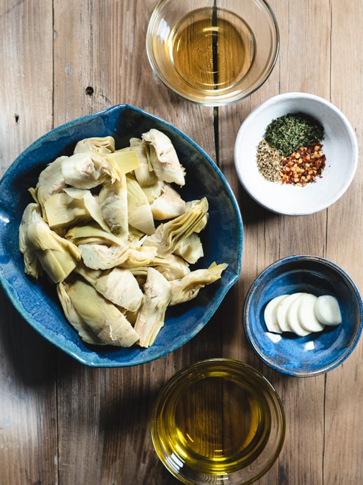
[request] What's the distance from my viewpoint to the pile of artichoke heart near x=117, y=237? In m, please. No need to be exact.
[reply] Roughly 0.46 m.
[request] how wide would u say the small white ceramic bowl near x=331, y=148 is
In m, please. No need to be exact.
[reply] 0.09 m, roughly.
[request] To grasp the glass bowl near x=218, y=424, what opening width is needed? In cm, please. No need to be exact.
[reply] I'd put it at 9 cm.
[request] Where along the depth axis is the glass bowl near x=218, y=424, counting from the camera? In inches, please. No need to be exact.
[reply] It's 21 in away.
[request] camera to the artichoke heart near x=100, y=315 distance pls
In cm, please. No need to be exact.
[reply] Maybe 46 cm.
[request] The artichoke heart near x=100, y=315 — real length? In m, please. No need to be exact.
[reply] It's about 0.06 m long.
